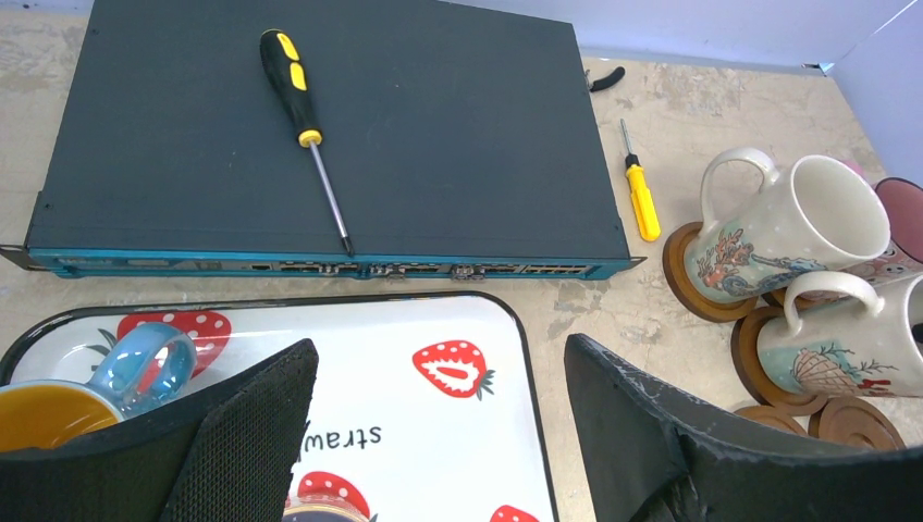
For a person facing the camera, which one is on their right, the small yellow screwdriver at 642,201 or the black-and-yellow screwdriver at 280,57? The black-and-yellow screwdriver
Asked to hand over the left-hand one of the two as seen in the picture, which would you give, the blue mug at 52,410 or the black-and-yellow screwdriver at 280,57? The blue mug
In a depth map coloured red for near and blue for far, would the small yellow screwdriver at 642,201 be bluer than the blue mug at 52,410? Yes
If the arm jogs its gripper a bit to the right in the camera image, does that move it away from or toward the small yellow screwdriver at 642,201? Toward
